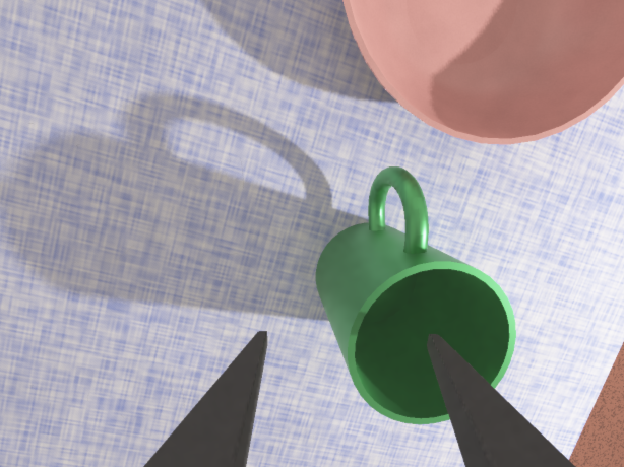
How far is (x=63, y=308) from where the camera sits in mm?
221

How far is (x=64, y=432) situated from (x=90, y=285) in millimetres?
106

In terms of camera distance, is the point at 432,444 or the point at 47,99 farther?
the point at 432,444

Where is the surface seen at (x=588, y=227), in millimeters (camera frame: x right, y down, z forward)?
(200, -4, 255)

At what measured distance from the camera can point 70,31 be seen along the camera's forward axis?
0.639 feet

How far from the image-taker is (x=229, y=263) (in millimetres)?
228

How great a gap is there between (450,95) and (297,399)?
22.6 centimetres

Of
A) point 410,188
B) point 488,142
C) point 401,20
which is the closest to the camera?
point 410,188

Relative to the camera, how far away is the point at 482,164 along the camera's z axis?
0.776 feet

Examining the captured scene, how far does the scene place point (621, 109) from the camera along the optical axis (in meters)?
0.241

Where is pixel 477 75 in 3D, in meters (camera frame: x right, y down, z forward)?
(0.103, -0.098, 0.220)

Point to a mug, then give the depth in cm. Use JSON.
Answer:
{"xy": [409, 307], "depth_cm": 23.8}

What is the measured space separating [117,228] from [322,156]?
134 millimetres

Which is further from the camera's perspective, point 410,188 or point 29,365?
point 29,365

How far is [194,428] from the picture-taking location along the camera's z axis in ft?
0.307

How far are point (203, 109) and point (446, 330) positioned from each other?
0.188 meters

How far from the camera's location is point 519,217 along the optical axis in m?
0.247

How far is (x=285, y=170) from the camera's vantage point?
222 millimetres
